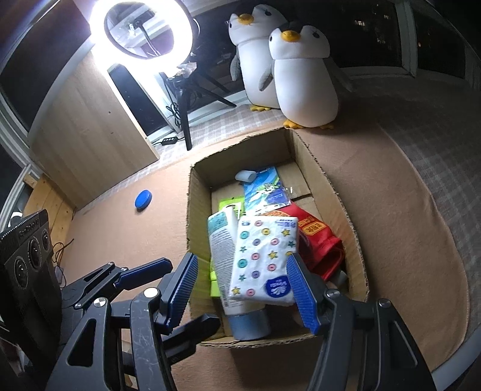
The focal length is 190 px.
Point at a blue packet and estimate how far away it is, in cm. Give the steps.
Pixel: (266, 194)
Edge pixels: (244, 201), (282, 184)
Span in the image = sqrt((282 - 244)^2 + (201 - 184)^2) = 42 px
True span: about 5.7 cm
Distance from the camera = focal length * true span / span in the image = 190 * 5.7 / 42 = 25.8 cm
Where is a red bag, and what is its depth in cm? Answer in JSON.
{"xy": [321, 250], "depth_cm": 16.8}
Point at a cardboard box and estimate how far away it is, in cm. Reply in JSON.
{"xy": [281, 148], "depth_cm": 27.9}
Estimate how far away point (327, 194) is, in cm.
19.1
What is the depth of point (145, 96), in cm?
43.4
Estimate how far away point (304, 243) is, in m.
0.171
